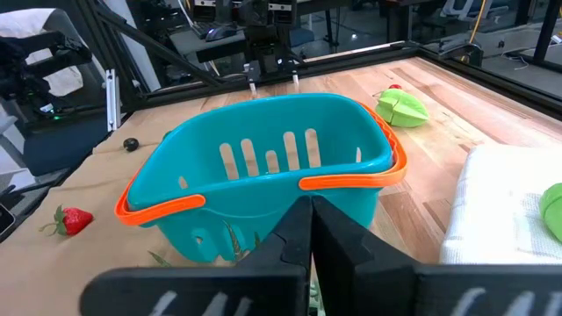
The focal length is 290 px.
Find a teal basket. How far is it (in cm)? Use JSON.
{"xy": [188, 196], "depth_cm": 19.9}
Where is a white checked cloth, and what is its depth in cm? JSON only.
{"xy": [498, 233], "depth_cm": 21.9}
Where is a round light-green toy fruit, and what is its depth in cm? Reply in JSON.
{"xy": [545, 204], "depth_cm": 21.8}
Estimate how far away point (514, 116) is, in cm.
40.3
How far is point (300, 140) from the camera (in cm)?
34.9
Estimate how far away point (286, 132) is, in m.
0.34
